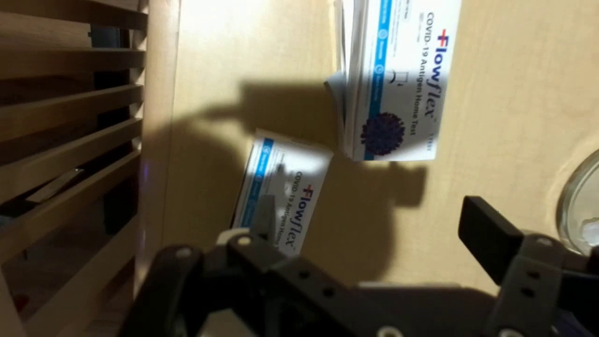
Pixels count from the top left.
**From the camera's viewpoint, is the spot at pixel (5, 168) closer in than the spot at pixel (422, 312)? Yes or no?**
no

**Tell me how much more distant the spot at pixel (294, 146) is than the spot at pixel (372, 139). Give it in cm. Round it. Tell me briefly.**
Looks like 4 cm.

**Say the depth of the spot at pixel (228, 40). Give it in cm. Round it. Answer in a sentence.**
That's 27 cm.

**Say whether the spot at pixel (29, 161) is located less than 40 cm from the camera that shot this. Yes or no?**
yes

